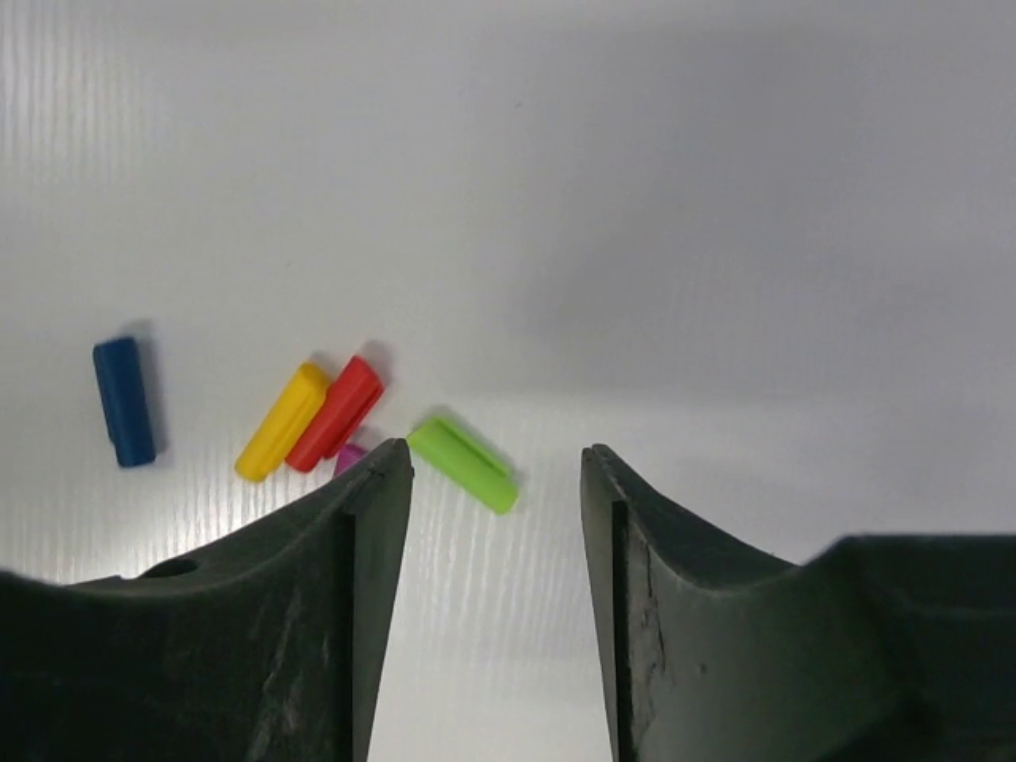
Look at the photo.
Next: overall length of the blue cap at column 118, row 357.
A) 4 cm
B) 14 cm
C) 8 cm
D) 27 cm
A
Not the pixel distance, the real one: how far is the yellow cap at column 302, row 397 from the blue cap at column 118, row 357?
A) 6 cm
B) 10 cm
A
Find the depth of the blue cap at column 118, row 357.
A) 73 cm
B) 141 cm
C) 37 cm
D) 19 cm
D
